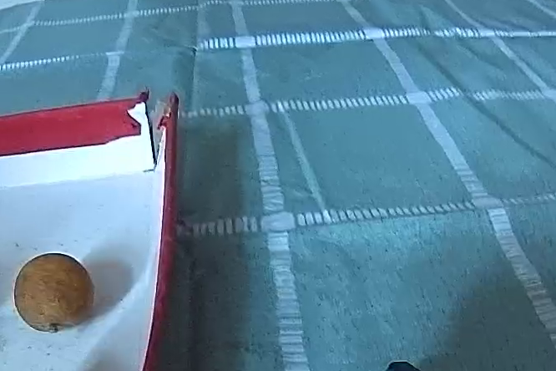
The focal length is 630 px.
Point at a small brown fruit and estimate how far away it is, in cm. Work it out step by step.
Position in the image: (52, 292)
Opposite edges: (15, 302), (91, 279)
Size in the image = √((91 - 15)² + (302 - 279)²) = 79 px
Real size ≈ 2.6 cm
Distance = focal length · real size / size in the image = 630 · 2.6 / 79 = 20.7 cm
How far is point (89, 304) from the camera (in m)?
0.200
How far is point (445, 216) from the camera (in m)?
0.233
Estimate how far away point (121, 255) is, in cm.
23.4
